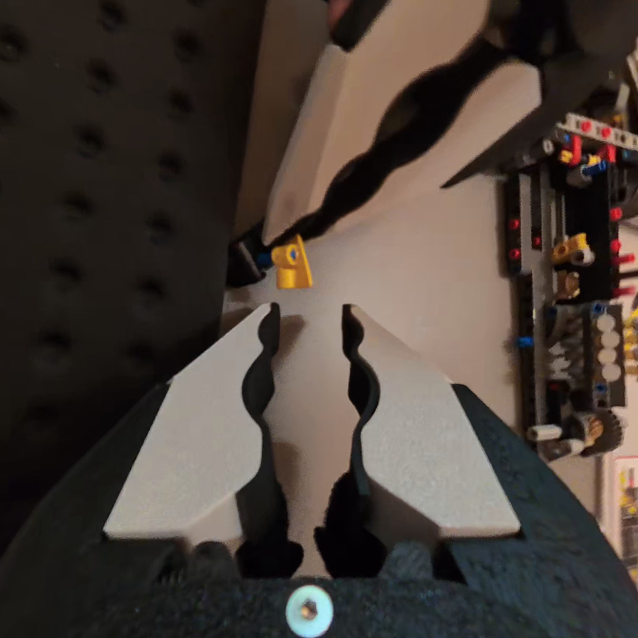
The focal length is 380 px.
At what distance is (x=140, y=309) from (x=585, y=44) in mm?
160

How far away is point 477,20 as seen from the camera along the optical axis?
111 mm

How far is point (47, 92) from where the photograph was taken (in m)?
0.122

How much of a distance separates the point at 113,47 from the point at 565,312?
22.8 cm

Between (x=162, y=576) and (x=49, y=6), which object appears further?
(x=49, y=6)

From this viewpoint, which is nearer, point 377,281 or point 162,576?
point 162,576

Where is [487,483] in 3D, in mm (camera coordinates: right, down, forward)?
(31, 31, 68)

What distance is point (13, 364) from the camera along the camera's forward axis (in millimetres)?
111

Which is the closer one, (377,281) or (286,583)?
(286,583)

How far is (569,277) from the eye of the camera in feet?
0.705

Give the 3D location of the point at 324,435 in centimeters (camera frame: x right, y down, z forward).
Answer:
(0.3, 5.3, 16.6)

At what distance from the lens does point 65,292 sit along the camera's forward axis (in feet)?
0.387

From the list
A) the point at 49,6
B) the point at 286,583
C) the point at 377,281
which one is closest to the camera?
the point at 286,583

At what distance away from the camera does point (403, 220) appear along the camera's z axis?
19.4cm

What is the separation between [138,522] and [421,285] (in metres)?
0.164

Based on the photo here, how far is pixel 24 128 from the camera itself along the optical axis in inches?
4.66

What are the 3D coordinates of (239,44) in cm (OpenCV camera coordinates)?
(-2.9, -10.0, 15.1)

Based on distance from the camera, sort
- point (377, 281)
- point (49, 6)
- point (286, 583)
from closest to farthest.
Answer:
point (286, 583), point (49, 6), point (377, 281)

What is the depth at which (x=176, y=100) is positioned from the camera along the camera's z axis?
0.137 m

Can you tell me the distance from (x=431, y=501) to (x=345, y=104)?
106 mm

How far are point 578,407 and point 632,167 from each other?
5.67 inches

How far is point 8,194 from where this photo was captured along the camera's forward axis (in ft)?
0.377
